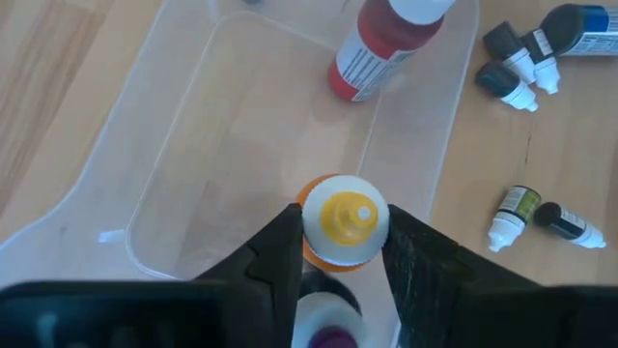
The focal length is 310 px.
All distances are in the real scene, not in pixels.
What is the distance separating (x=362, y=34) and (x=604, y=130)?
23.5 cm

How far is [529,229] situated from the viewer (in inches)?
8.77

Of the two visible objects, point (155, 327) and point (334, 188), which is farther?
point (334, 188)

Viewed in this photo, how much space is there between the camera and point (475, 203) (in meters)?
0.218

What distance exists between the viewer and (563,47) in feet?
0.740

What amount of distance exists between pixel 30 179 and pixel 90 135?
0.126 ft

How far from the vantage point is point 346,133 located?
208mm

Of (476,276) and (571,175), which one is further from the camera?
(571,175)

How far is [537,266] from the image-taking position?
8.67 inches

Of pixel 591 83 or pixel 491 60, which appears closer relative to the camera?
pixel 491 60

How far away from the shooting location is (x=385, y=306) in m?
0.198

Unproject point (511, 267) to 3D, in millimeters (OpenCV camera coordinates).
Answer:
(142, 64, 217)

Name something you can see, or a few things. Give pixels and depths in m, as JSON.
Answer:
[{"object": "yellow pointed cap", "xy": [340, 221], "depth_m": 0.090}]

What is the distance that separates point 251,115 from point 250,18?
67mm

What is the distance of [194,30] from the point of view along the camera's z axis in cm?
19.9

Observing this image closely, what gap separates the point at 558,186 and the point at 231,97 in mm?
246

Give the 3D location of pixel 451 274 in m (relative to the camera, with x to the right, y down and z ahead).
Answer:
(0.029, 0.020, 0.062)

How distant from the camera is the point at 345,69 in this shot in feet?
0.580
